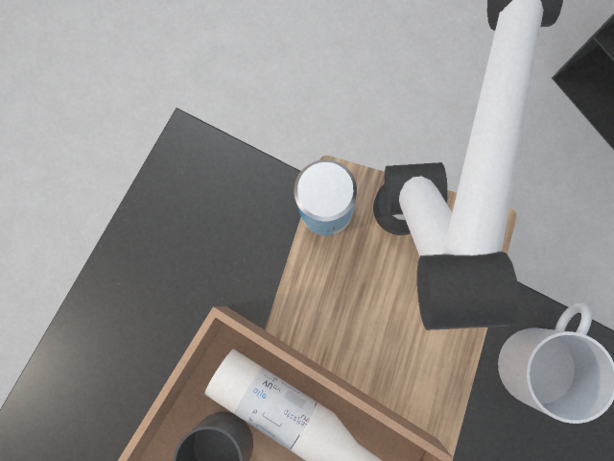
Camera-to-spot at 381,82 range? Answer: roughly 62.5 inches
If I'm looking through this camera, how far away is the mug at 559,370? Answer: roughly 24.2 inches
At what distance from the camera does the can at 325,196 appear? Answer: roughly 21.1 inches
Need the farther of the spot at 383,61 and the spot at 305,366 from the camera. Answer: the spot at 383,61
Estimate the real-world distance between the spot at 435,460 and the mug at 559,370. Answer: roughly 7.5 inches
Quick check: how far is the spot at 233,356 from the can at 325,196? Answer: roughly 8.4 inches
